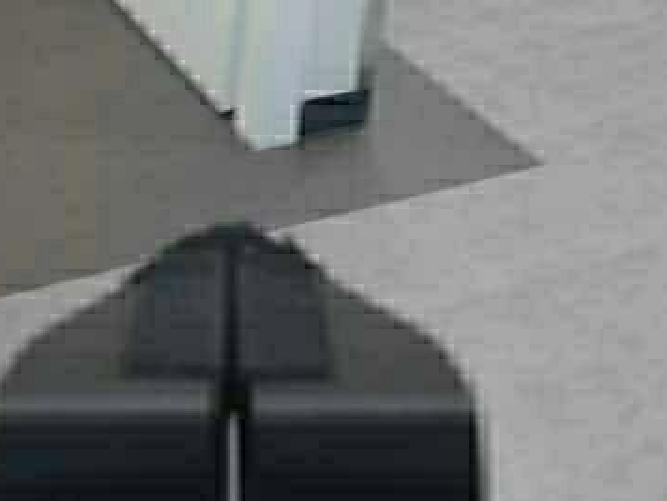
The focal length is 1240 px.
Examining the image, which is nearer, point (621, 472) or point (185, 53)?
point (621, 472)

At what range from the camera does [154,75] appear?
269.7cm

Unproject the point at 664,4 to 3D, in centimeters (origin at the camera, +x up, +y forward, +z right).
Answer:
(65.0, 331.2, 86.9)

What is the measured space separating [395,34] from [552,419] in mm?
1346

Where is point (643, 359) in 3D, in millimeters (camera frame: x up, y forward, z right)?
(-174, 2027, 495)

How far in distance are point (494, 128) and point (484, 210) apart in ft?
1.10

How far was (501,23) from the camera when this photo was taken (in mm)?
3109

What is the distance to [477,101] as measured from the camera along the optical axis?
8.997 ft

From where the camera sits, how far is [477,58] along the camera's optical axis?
2.93 metres

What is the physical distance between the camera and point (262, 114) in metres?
2.43

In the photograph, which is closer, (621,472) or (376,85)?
(621,472)

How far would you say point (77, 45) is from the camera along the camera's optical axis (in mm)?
2787

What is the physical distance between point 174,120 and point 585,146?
0.86 m

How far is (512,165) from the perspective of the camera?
2515 mm

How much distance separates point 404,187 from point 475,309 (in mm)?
389

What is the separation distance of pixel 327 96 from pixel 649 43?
3.279 ft

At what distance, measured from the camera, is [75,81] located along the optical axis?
2.64m

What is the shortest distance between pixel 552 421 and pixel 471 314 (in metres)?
0.27

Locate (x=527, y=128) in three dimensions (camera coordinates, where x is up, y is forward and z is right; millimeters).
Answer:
(261, 2653, 410)

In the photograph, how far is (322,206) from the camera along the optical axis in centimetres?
231.8
